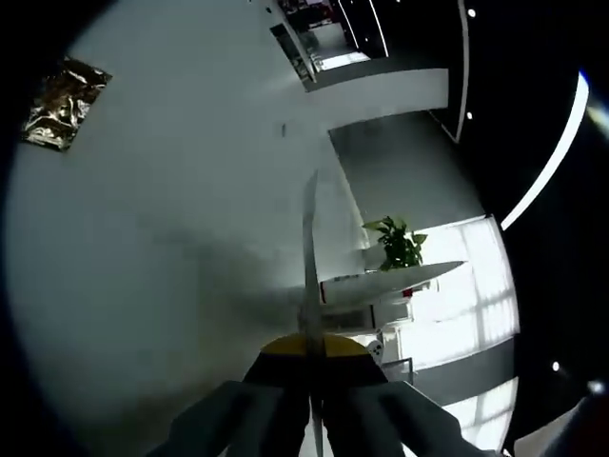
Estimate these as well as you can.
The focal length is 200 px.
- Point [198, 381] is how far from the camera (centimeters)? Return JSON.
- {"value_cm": 8.0}
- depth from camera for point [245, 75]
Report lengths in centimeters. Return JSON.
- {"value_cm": 21.1}
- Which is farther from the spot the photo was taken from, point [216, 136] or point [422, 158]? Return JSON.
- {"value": "point [422, 158]"}
